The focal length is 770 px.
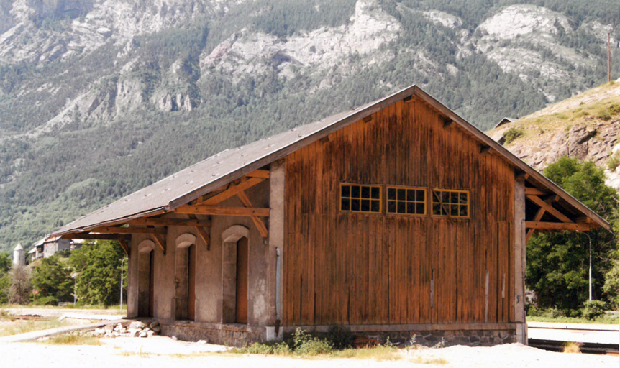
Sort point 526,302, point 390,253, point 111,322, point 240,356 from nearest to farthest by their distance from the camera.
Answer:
point 240,356, point 390,253, point 111,322, point 526,302

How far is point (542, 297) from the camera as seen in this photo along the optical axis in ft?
185

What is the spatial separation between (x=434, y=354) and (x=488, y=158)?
20.8 ft

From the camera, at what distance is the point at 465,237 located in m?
21.8

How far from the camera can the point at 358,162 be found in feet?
68.2

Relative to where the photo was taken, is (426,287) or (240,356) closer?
(240,356)

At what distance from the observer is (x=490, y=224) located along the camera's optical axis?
72.7ft

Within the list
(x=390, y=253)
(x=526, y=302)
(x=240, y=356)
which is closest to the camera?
(x=240, y=356)

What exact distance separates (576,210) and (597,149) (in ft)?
174

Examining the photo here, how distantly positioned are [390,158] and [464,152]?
7.80 feet

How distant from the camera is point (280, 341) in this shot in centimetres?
1898

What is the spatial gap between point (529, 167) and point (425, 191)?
317 cm

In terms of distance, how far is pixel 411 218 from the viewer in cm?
2128

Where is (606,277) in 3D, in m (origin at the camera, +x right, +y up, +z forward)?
(19.33, -6.11, 50.12)

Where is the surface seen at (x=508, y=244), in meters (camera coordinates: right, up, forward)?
(5.77, -1.76, 22.33)

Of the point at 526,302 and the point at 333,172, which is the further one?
the point at 526,302

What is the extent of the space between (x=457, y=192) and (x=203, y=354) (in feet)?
28.3

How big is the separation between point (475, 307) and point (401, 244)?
2901 millimetres

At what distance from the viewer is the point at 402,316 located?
2089 cm

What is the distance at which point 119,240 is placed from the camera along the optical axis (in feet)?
96.7

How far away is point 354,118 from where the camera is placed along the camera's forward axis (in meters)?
20.5

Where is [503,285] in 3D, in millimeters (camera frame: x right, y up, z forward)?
(5577, -2928, 22141)

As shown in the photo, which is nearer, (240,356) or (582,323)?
(240,356)
